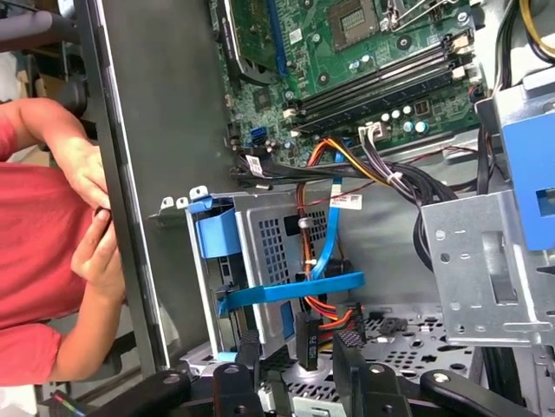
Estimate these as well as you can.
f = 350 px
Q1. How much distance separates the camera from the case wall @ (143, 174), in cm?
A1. 26.7 cm

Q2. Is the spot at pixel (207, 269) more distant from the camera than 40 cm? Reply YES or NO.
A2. NO

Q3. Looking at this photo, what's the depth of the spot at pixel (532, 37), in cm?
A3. 21.5 cm

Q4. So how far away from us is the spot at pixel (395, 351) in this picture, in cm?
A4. 24.7 cm

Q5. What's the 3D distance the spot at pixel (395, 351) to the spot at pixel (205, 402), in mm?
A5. 186 mm

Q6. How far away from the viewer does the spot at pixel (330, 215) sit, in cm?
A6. 27.7 cm

